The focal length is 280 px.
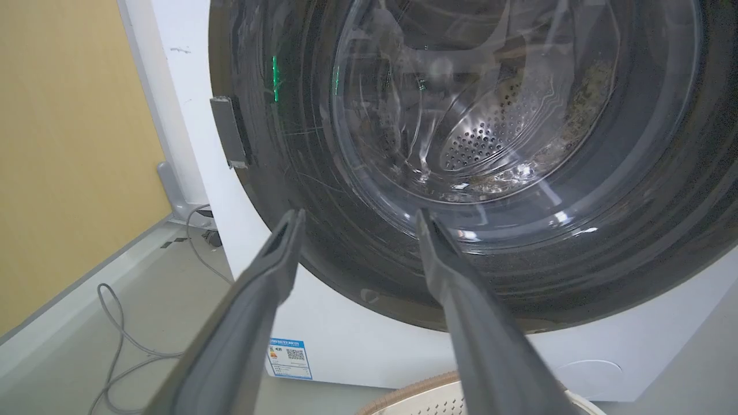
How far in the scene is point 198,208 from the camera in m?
0.948

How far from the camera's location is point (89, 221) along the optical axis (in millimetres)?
666

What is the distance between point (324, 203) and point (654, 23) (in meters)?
0.327

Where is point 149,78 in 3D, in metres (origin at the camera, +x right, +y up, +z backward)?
(-0.619, 0.349, -0.774)

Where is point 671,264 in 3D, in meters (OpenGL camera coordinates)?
(0.297, -0.062, -0.256)

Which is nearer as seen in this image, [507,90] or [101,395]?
[507,90]

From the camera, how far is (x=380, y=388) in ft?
1.562

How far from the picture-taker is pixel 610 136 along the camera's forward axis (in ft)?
0.923

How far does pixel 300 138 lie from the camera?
264 mm

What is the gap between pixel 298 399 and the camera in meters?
0.479

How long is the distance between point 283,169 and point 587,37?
30.3cm

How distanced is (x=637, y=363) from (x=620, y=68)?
1.314ft

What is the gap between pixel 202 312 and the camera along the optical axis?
0.656 m

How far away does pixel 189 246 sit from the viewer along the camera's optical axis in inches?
35.32

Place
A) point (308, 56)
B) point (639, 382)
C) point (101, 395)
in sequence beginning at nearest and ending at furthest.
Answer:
point (308, 56) < point (639, 382) < point (101, 395)

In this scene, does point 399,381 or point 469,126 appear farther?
point 399,381

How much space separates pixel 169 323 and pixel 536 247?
29.81 inches

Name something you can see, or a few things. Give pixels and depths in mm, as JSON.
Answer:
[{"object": "large white washing machine", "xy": [374, 357], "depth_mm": 421}]
